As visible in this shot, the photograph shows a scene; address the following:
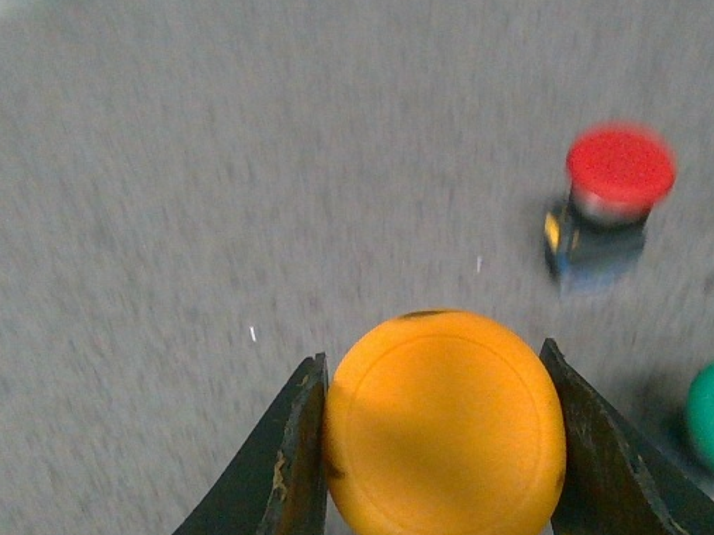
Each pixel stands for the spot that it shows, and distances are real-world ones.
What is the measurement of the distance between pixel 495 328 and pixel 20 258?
0.998 ft

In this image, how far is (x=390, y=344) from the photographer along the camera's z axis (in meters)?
0.089

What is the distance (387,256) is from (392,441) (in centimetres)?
19.9

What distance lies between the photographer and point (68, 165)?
34.4cm

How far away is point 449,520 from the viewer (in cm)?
7.8

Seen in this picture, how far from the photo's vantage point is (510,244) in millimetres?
273

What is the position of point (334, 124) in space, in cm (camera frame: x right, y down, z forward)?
(-1.3, -8.5, 33.2)

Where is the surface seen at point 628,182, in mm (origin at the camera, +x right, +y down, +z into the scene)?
(95, -30, 193)

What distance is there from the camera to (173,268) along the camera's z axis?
293mm

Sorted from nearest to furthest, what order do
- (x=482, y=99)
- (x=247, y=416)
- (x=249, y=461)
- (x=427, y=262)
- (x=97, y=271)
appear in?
(x=249, y=461) < (x=247, y=416) < (x=427, y=262) < (x=97, y=271) < (x=482, y=99)

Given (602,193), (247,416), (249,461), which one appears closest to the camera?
(249,461)

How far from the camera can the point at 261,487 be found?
0.226 ft

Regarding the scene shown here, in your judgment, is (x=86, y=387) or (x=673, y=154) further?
(x=673, y=154)

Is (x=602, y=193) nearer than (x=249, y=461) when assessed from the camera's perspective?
No

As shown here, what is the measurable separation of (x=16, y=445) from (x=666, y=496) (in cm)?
27.1

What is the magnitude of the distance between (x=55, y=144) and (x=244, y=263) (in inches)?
6.61

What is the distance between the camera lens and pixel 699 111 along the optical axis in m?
0.301

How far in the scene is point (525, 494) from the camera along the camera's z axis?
0.257 ft

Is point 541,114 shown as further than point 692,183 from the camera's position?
Yes

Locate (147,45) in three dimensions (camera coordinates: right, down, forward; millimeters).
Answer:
(-150, -159, 399)

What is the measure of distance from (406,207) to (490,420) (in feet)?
0.714

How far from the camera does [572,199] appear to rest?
21.0cm
